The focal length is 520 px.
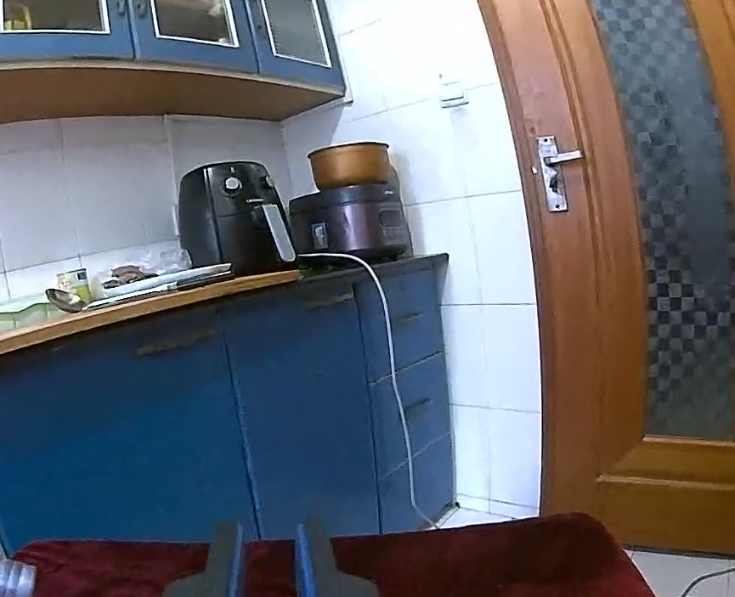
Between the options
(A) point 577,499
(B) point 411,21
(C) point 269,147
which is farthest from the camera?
(C) point 269,147

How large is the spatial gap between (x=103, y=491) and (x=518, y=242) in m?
1.13

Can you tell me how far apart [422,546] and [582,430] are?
38.43 inches

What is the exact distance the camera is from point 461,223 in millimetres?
1431

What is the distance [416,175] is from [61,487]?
47.84 inches

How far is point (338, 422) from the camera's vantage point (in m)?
1.10

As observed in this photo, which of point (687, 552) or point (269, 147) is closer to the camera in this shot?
point (687, 552)

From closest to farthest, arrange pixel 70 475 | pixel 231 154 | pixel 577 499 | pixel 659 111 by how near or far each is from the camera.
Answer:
pixel 70 475 < pixel 659 111 < pixel 577 499 < pixel 231 154

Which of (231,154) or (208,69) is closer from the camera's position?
(208,69)

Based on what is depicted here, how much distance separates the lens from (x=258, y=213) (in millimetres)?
1151

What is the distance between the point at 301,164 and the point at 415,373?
813 mm

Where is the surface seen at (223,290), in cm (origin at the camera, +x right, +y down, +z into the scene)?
(-23.2, -1.7, 82.3)

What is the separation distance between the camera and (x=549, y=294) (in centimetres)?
122.2

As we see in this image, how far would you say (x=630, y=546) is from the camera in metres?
1.16

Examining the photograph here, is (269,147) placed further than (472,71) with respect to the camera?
Yes

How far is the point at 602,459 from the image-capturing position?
1.19m

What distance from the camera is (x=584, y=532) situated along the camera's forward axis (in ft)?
1.22

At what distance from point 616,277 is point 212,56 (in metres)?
1.06

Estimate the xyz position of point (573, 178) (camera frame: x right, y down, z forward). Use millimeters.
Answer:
(490, -295, 1143)

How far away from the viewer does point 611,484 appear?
117.4 cm

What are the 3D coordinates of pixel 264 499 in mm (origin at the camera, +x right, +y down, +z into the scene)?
(-189, 379, 917)

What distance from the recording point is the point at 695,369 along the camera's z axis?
1.06 m

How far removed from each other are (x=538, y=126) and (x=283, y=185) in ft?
2.90
